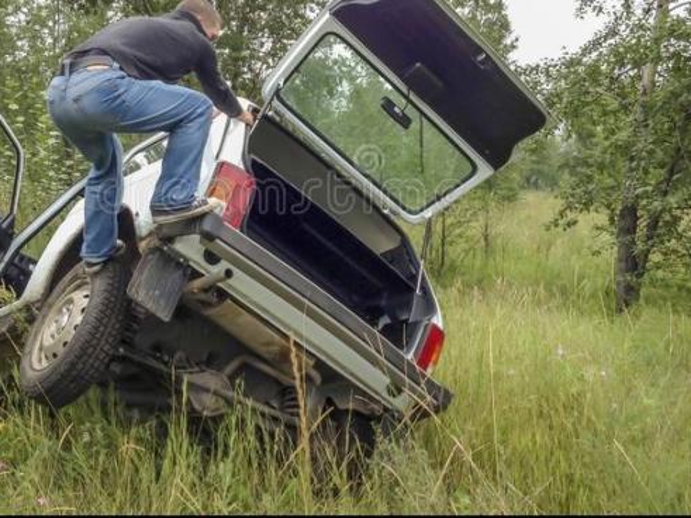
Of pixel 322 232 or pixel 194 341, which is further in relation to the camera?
pixel 322 232

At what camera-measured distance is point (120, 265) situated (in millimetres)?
2943

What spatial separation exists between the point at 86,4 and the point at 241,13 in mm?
2552

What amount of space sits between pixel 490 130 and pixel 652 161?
318 cm

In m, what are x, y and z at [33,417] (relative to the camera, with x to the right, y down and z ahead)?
(-1.49, 0.76, 3.16)

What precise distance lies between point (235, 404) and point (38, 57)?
1472 cm

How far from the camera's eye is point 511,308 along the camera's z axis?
545 centimetres

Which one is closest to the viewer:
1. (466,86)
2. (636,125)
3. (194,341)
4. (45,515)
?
(45,515)

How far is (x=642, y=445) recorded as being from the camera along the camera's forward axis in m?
2.78

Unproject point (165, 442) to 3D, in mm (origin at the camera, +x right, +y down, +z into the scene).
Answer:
(-831, 847, 3060)

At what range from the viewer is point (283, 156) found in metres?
4.22

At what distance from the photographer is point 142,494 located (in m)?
2.63

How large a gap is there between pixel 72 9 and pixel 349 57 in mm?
9822

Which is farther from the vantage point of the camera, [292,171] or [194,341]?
[292,171]

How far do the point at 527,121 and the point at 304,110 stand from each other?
126 cm

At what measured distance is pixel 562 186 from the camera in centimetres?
754

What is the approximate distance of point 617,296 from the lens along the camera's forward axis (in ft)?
22.9

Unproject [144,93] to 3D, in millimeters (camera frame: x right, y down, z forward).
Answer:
(-906, -744, 2984)

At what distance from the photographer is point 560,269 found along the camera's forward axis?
29.5ft

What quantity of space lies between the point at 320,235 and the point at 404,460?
1673 millimetres

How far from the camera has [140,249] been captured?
9.70 feet

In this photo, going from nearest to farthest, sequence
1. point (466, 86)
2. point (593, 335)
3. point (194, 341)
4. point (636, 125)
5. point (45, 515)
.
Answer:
point (45, 515) → point (194, 341) → point (466, 86) → point (593, 335) → point (636, 125)
